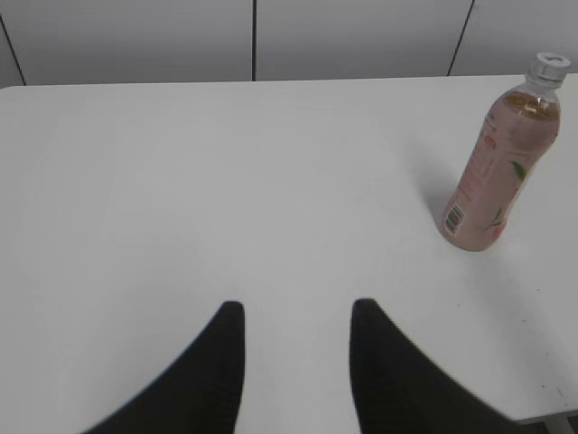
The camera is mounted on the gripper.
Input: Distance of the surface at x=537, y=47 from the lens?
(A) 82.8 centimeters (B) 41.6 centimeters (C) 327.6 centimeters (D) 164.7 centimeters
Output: (A)
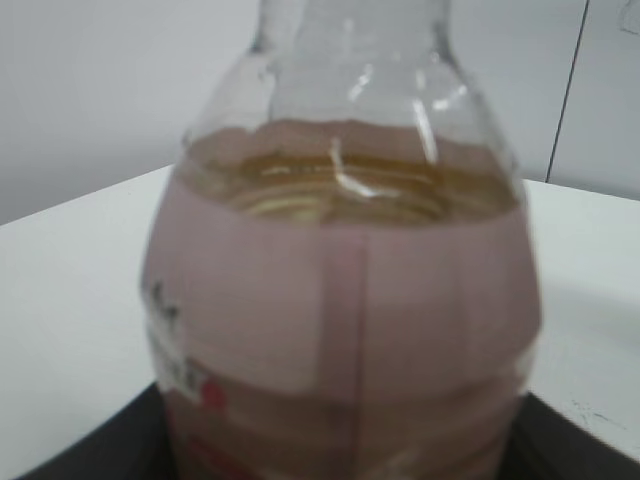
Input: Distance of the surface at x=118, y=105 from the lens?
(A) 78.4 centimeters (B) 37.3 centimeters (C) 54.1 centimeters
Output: (C)
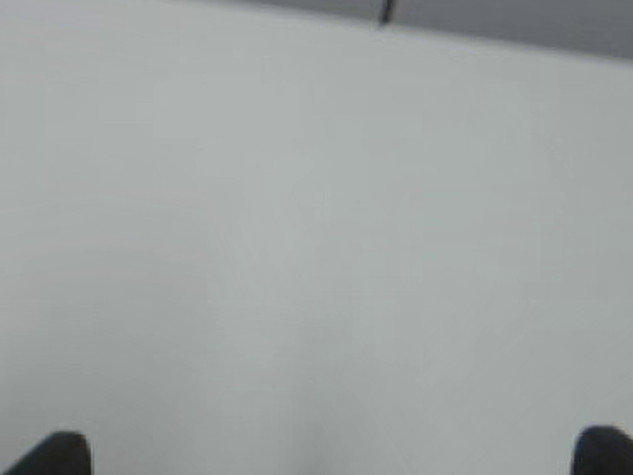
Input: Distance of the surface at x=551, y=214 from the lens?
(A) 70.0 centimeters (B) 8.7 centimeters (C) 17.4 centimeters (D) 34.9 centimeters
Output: (D)
